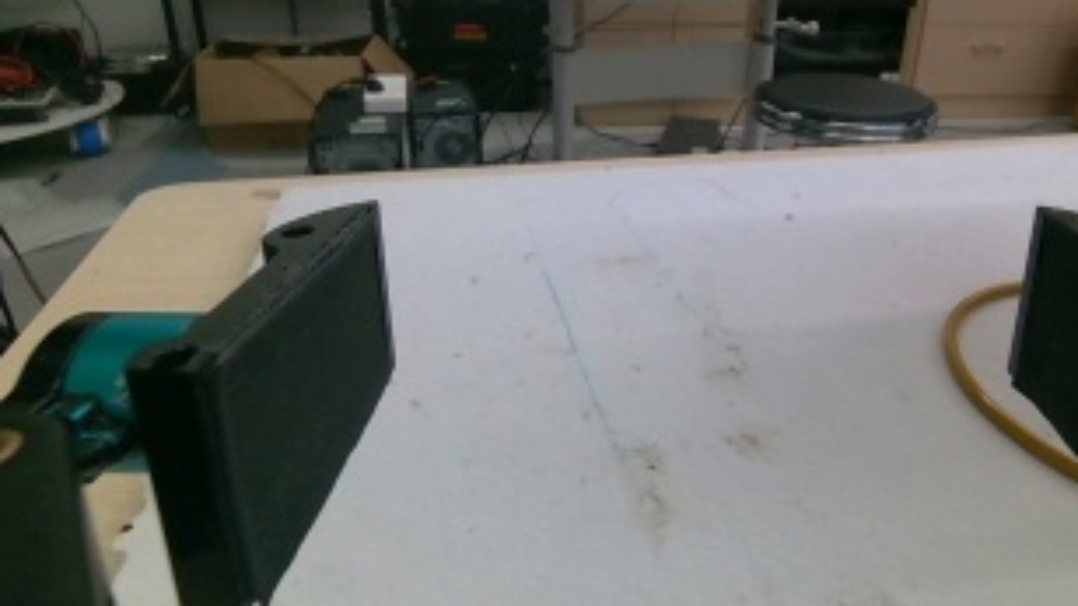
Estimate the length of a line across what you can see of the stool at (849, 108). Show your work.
True size ≈ 30.4 cm
Edges: (757, 108), (936, 108)
Apparent size = 936 - 757 = 179 px
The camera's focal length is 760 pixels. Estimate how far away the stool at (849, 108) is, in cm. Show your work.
Depth = focal length * true size / apparent size = 760 * 30.4 / 179 = 129.1 cm
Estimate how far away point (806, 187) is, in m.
0.482
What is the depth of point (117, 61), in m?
2.727
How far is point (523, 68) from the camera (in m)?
2.858
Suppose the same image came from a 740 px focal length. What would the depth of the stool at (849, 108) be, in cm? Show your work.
Depth = focal length * true size / apparent size = 740 * 30.4 / 179 = 125.7 cm
